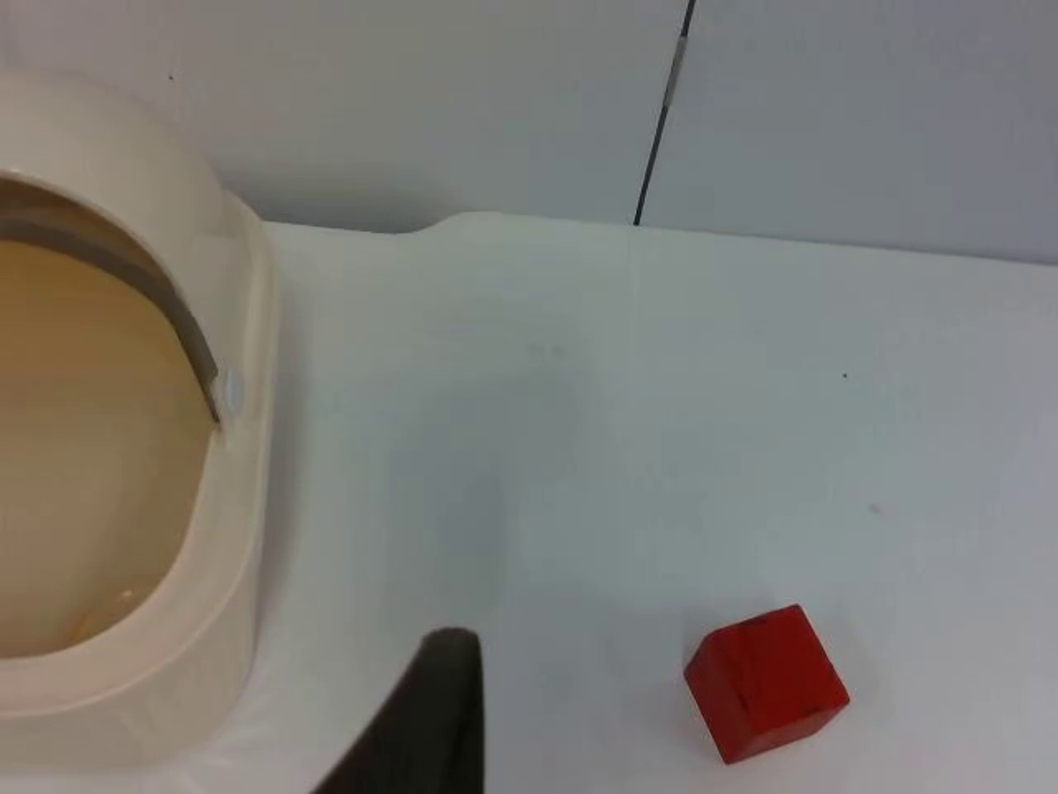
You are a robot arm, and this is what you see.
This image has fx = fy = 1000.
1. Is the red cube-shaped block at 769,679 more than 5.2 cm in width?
Yes
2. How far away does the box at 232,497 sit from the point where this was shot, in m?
About 0.380 m
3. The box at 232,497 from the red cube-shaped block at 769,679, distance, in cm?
About 24.7 cm
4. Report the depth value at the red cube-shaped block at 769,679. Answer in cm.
About 45.4 cm
